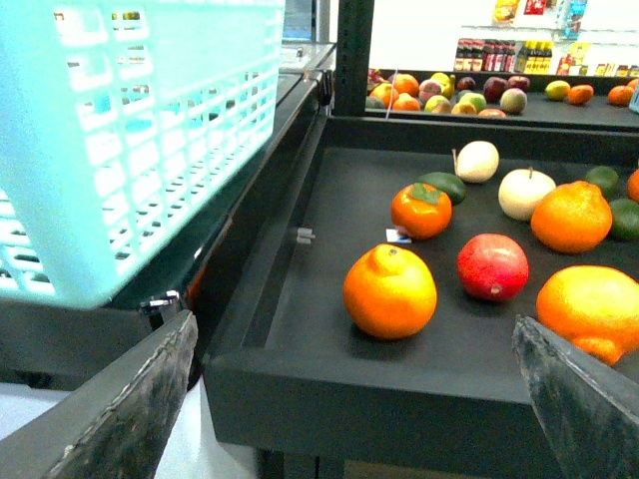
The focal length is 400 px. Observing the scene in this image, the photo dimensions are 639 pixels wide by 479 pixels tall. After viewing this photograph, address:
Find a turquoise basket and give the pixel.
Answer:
[131, 131]

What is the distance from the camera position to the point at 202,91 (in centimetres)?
26.5

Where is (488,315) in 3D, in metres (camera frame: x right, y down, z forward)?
(0.193, 0.082, 0.450)

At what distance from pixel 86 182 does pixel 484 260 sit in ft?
1.360

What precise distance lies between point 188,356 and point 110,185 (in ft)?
0.387

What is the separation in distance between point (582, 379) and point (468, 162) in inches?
29.82

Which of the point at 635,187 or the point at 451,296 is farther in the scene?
the point at 635,187

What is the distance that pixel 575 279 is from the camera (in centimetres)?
40.0

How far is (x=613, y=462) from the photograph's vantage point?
0.071m

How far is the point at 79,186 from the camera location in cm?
15.5

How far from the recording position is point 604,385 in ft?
0.241

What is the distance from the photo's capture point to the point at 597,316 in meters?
0.368

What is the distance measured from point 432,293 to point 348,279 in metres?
0.087

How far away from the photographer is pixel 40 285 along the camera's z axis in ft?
0.591

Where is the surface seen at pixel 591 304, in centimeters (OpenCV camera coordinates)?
(25.8, 5.8, 37.4)

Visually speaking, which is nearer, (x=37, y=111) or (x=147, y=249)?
(x=37, y=111)

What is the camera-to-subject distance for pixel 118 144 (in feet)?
0.591

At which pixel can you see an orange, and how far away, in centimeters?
(389,289), 39.1 centimeters

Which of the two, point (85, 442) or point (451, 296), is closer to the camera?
point (85, 442)
